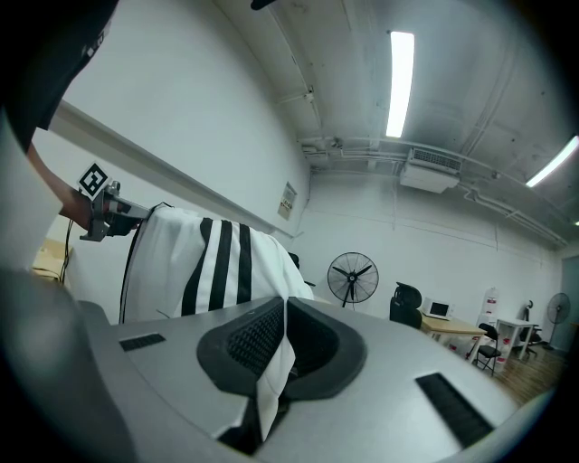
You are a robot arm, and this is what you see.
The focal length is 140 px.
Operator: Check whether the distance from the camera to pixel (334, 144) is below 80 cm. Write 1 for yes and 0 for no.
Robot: 0
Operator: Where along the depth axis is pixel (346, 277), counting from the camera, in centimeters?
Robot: The depth is 200.8 cm.
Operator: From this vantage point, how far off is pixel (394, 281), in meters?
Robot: I'd estimate 1.911 m.
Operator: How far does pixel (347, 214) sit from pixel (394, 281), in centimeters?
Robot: That's roughly 147.4 cm.
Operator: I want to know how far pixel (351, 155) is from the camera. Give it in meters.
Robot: Looks like 2.241 m.
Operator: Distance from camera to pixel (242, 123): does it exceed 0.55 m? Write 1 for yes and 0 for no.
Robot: 1
